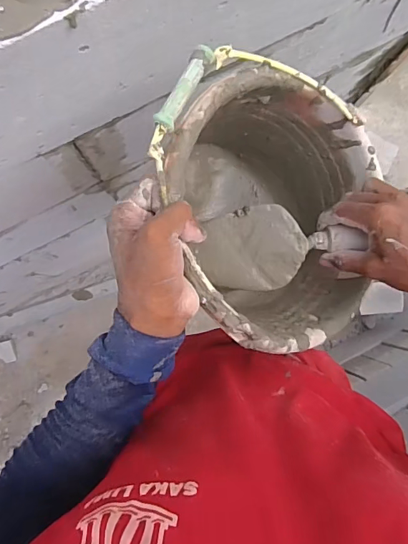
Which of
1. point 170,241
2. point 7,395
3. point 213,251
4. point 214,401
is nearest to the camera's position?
point 170,241

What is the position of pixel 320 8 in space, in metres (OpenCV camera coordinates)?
(0.139, -0.312, 0.516)

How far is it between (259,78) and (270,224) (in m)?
0.135

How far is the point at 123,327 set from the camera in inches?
13.05

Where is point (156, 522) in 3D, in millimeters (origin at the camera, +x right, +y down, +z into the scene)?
(-27, 142, 247)

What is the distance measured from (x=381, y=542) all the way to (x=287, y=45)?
0.541 m

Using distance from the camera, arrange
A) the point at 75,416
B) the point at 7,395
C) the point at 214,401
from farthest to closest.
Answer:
the point at 7,395 → the point at 214,401 → the point at 75,416

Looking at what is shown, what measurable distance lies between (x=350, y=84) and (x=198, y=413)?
0.769 m

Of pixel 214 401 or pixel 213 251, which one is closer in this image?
pixel 214 401

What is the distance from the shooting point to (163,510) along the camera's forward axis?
0.838 feet

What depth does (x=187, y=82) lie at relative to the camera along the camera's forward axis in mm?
344

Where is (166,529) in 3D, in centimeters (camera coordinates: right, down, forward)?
(-2.1, 14.4, 24.3)

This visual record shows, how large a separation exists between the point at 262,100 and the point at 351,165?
13.3 centimetres

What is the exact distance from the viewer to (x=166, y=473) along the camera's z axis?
286mm

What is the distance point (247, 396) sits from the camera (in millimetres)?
411

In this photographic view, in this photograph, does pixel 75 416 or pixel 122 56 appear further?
pixel 122 56

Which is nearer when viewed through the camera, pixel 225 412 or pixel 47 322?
pixel 225 412

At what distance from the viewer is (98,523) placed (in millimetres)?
253

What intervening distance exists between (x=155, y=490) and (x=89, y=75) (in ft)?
1.190

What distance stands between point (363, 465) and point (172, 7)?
401mm

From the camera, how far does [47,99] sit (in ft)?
1.358

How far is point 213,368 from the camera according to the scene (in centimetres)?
47.7

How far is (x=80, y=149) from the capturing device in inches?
21.87
